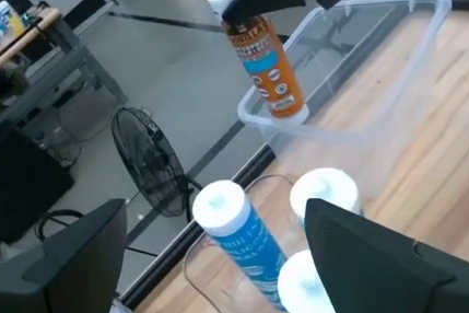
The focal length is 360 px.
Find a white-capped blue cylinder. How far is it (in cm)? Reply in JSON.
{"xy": [225, 217], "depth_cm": 29.0}
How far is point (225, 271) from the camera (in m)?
0.507
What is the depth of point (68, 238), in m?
0.077
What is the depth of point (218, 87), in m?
2.413
